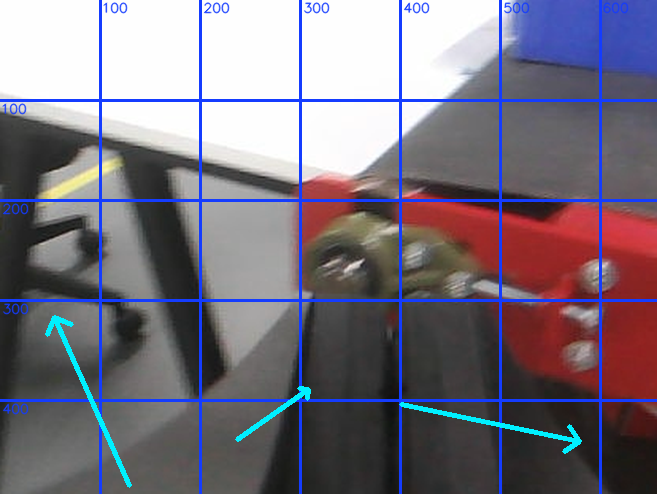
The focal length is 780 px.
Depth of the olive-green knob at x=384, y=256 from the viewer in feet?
1.6
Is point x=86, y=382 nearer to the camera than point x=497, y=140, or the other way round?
point x=497, y=140
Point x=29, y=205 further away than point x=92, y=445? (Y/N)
N
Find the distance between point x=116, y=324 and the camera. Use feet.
7.5
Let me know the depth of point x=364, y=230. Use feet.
1.6
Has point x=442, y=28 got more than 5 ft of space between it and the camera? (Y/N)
N
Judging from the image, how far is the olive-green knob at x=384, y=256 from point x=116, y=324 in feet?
6.3
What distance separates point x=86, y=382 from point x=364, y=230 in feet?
5.9
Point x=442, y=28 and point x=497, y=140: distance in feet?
1.7
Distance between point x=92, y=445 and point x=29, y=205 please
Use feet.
2.5
